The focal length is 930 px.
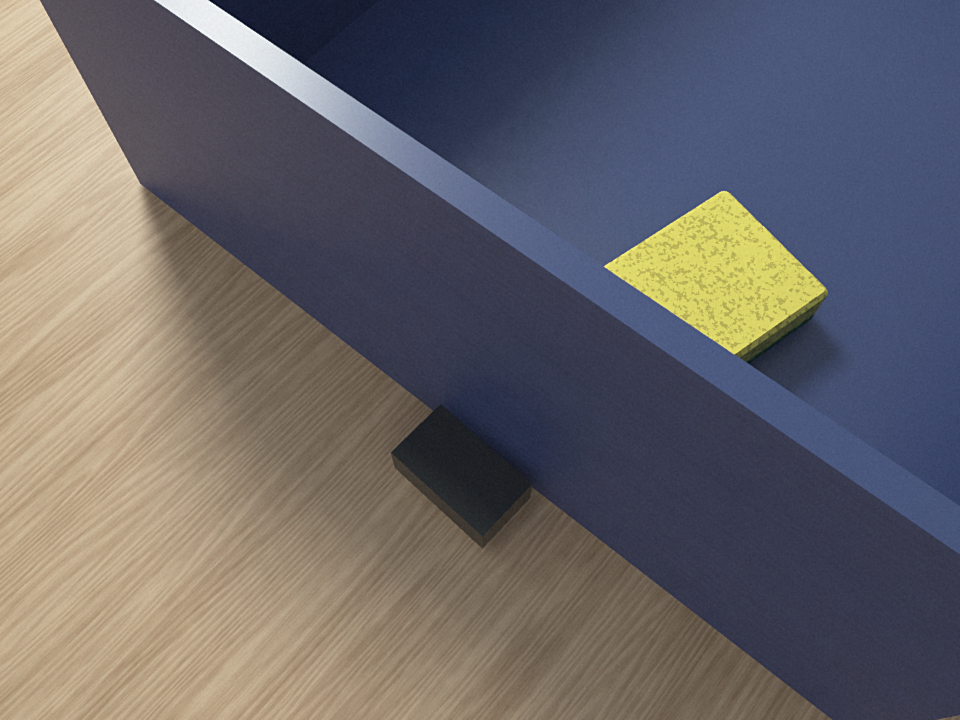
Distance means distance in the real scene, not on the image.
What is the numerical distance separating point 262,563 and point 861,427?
0.852 feet

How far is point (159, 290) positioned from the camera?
434 mm

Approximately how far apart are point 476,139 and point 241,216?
0.451ft

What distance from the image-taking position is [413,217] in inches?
10.72

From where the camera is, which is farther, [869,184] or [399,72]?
[399,72]

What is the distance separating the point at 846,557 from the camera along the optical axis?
0.246 m

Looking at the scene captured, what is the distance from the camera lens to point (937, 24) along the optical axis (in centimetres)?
50.2

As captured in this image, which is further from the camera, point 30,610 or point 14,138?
point 14,138

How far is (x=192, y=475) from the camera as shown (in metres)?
0.395

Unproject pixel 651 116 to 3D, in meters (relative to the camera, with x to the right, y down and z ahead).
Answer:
(0.088, -0.124, 0.475)

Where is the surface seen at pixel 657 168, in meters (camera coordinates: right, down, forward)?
(0.088, -0.095, 0.460)

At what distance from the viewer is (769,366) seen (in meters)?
0.413

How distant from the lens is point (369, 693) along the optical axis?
35.7cm

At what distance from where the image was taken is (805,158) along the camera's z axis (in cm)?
46.3

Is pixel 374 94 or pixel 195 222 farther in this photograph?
pixel 374 94

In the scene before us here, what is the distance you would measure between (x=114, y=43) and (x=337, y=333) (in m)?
0.149

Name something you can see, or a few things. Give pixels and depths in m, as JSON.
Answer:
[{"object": "block", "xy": [461, 475], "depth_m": 0.375}]

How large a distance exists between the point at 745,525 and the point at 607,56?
0.302 meters
